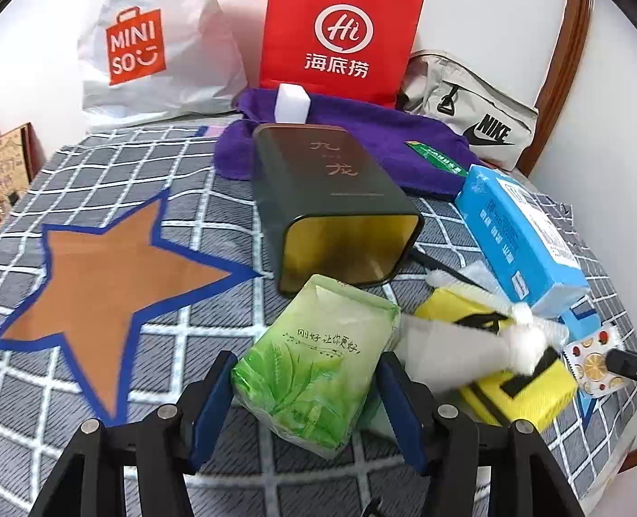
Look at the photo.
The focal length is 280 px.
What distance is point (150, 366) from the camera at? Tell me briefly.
The estimated depth of point (150, 366) from the camera is 11.6 cm.

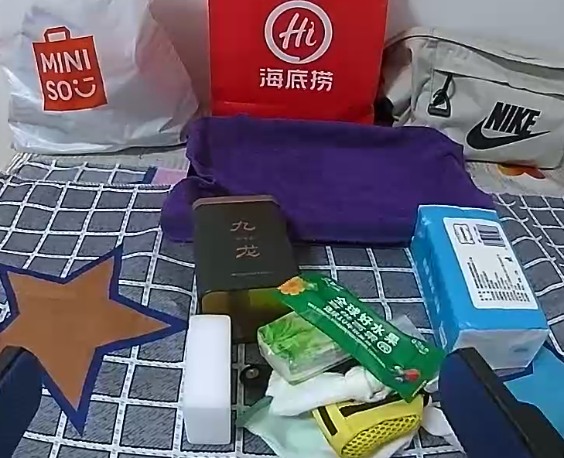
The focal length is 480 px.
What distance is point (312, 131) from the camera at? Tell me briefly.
The estimated depth of point (312, 131) from the camera is 63.0 cm.

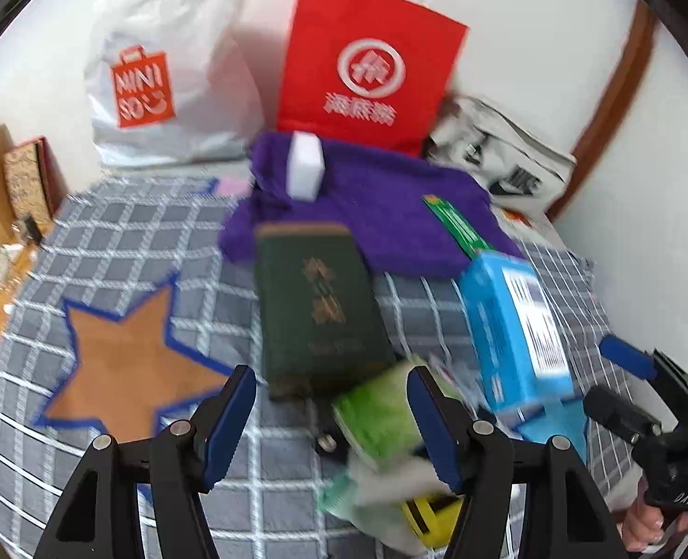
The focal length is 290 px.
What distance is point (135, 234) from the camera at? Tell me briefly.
The estimated depth of point (135, 234) from the camera is 24.4 cm.

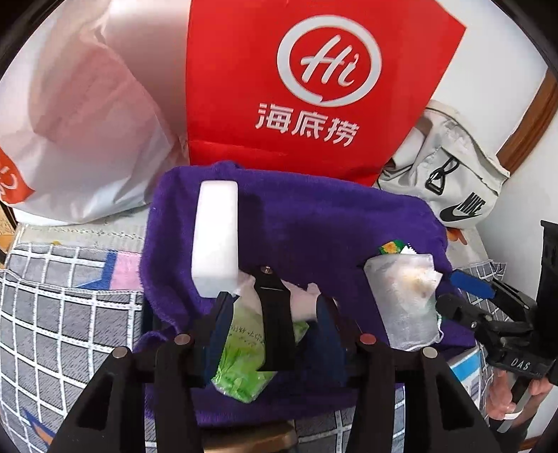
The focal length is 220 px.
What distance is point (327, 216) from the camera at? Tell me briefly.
The estimated depth of point (327, 216) from the camera is 24.3 cm.

